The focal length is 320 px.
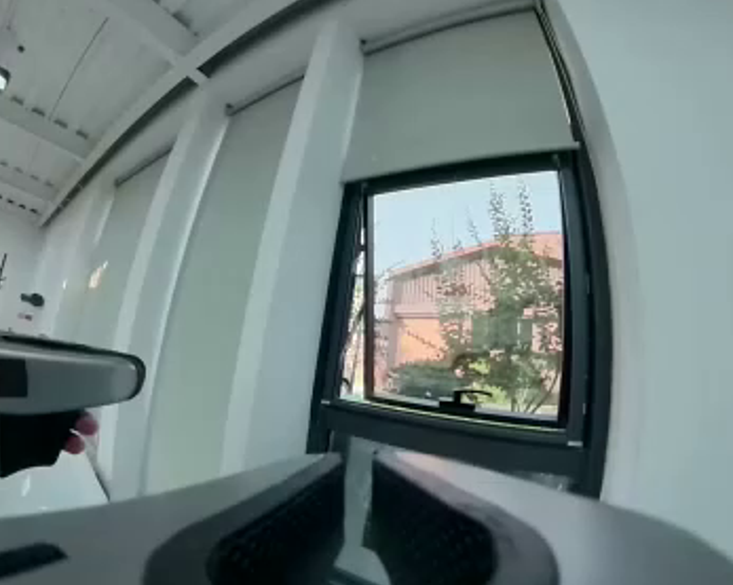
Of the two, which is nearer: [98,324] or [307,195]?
[307,195]

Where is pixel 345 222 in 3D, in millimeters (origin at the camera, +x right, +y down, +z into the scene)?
(-71, -238, 1069)

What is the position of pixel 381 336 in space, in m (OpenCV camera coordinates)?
(0.053, 0.158, 1.124)

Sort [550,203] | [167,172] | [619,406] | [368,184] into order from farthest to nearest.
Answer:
1. [167,172]
2. [368,184]
3. [550,203]
4. [619,406]

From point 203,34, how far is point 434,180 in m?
1.714

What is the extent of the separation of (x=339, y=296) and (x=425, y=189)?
49.5cm

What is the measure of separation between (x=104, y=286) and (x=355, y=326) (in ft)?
6.878

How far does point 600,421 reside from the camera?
55.9cm

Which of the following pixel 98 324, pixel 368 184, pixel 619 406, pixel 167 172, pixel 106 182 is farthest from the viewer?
pixel 106 182

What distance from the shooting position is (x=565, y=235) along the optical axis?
0.841 m

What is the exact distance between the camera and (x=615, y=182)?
518mm

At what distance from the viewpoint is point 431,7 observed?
1019 mm

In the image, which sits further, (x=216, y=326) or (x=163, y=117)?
(x=163, y=117)

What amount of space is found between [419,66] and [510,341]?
104.0 cm

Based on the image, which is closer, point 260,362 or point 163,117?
point 260,362

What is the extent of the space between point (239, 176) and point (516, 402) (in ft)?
4.803

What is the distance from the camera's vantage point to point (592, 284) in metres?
0.657

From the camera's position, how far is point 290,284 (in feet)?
2.752

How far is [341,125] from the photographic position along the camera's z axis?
1.065 meters

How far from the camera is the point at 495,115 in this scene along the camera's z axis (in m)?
0.854

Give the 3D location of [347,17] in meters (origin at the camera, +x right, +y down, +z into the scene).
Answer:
(-0.073, -1.184, 1.125)

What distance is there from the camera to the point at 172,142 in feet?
6.758

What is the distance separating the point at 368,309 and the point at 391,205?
15.49 inches
